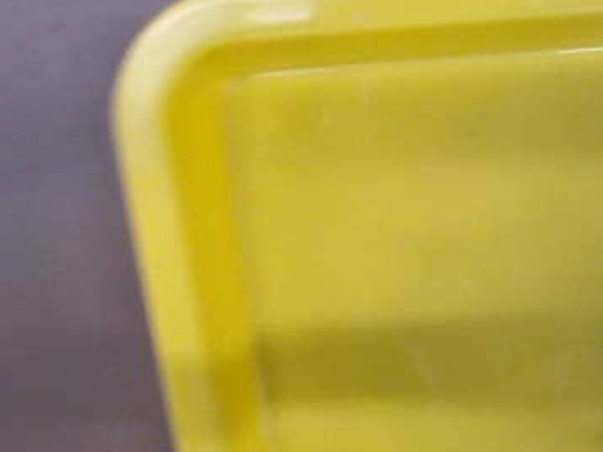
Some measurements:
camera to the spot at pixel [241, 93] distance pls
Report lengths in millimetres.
about 211 mm
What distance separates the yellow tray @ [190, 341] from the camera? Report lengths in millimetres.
about 209 mm
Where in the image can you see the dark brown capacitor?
not in the image
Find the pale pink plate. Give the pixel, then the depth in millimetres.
not visible
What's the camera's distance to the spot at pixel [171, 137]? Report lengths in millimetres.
about 193 mm
